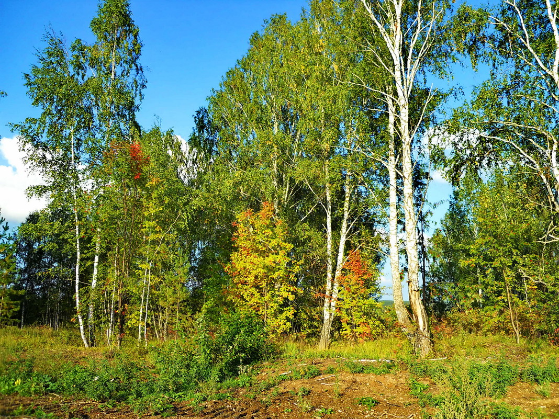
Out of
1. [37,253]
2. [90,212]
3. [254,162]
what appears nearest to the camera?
[90,212]

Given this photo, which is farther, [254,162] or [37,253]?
[37,253]

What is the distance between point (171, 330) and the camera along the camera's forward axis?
12.8m

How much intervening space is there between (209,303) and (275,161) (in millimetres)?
7577

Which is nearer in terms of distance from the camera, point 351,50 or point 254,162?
point 351,50

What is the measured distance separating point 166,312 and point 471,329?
12.0 meters

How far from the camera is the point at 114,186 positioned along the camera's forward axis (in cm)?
1300

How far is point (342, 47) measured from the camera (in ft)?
46.5

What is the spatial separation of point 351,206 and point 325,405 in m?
8.95

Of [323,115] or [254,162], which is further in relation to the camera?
[254,162]

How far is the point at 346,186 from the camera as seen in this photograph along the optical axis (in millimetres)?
13703

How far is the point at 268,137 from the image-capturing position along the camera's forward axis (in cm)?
1586

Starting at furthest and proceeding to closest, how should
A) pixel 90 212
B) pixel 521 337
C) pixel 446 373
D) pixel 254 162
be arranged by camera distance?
pixel 254 162 > pixel 90 212 > pixel 521 337 > pixel 446 373

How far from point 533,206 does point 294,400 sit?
10665 millimetres

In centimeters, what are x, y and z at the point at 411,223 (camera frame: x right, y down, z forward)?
(368, 38, 941)

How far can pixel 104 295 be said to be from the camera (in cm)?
1434

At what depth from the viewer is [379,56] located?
12148 mm

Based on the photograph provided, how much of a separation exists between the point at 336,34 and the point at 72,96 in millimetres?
11770

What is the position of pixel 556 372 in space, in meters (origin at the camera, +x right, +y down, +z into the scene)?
(5.14, 3.03, 6.25)

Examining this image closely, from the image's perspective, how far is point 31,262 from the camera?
30406 millimetres

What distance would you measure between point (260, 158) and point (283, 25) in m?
8.43

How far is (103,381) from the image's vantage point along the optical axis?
6.26 meters

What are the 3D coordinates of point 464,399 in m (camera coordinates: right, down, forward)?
(2.65, 2.72, 4.82)
